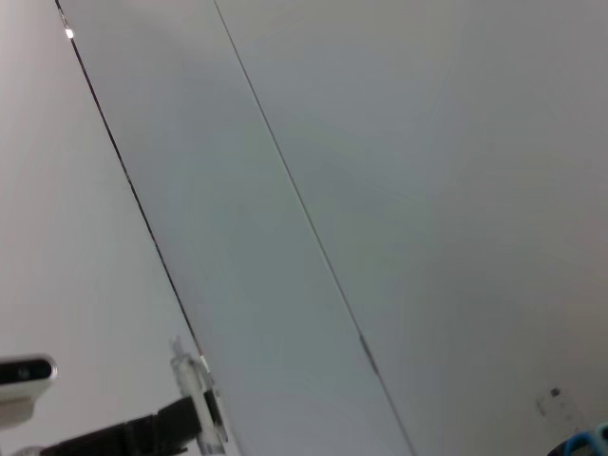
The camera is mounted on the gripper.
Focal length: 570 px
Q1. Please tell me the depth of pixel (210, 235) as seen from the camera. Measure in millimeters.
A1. About 857 mm.

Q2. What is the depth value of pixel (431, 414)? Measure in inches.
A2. The depth is 24.3 in.

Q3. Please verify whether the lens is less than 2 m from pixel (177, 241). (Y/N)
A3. Y.

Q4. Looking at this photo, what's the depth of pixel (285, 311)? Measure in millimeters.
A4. Maybe 764 mm.

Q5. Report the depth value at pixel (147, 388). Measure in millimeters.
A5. Estimated at 916 mm.

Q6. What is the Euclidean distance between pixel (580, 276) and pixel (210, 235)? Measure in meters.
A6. The distance is about 0.540 m.

